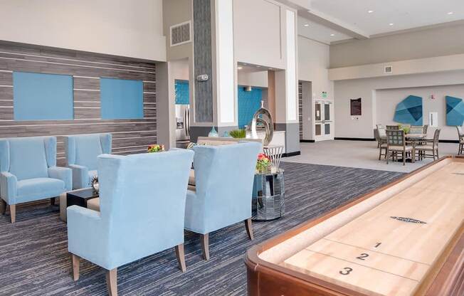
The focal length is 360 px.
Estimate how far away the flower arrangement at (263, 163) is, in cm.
451.6
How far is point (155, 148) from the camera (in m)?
4.793
